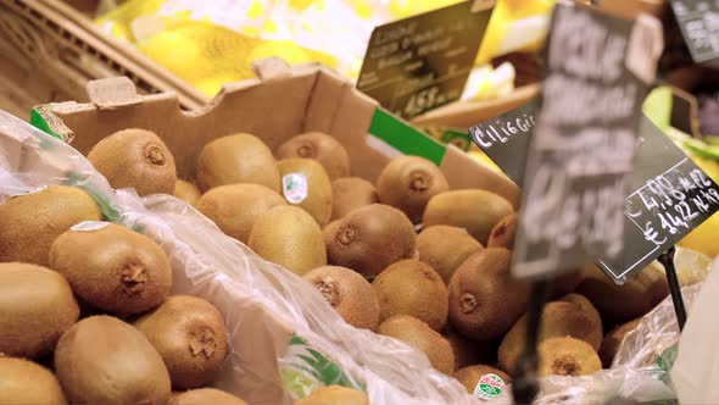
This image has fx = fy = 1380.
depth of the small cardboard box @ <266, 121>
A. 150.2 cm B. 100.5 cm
B.
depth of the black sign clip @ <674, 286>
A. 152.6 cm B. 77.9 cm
B.
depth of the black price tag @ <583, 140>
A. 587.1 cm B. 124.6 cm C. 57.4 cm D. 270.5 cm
C.
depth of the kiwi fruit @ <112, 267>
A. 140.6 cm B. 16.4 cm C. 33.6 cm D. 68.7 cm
D.
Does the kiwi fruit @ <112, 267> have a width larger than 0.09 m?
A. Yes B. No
B.
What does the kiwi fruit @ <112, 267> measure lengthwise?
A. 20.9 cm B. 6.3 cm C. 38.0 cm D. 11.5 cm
B.
